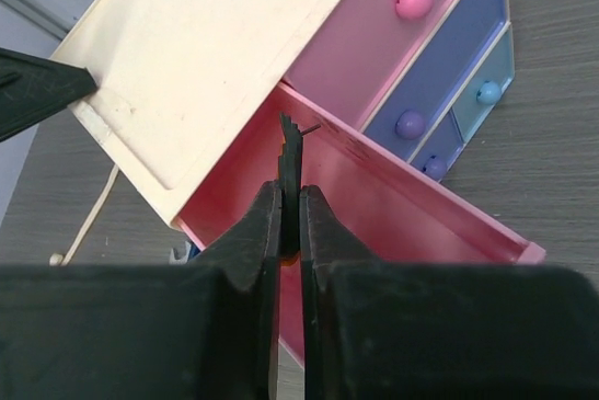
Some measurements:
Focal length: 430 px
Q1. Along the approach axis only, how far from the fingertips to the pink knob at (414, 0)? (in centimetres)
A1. 10.4

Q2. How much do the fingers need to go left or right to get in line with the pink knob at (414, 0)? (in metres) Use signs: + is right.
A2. +0.059

